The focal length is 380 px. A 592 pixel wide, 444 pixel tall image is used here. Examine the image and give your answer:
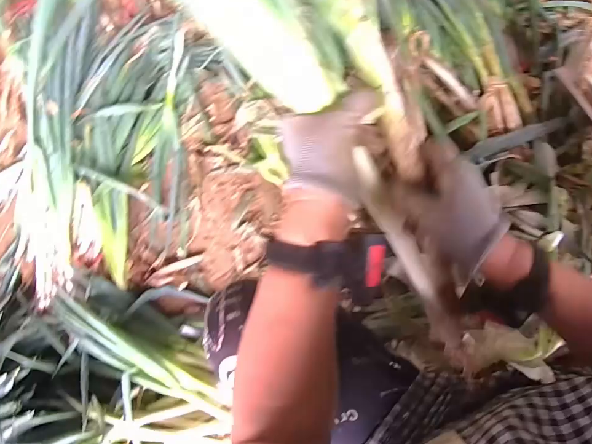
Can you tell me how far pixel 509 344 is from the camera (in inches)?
15.50

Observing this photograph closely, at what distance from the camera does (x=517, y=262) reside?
28.1cm

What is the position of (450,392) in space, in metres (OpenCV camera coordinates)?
(0.173, 0.196, 0.375)

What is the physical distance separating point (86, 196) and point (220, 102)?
1.563ft

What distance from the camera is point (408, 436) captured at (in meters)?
0.345

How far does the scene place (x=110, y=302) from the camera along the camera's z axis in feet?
2.938

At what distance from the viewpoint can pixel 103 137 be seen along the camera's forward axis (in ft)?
3.269

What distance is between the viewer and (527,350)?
0.377 m

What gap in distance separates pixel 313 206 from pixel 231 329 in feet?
0.490

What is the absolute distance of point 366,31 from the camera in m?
0.334

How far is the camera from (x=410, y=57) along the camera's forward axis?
76.9 centimetres

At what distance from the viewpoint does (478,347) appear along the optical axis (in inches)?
16.07

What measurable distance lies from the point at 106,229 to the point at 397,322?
795 mm

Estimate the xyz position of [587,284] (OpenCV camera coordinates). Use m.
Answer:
(0.257, 0.052, 0.258)

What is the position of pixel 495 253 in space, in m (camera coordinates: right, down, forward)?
(0.168, 0.025, 0.287)
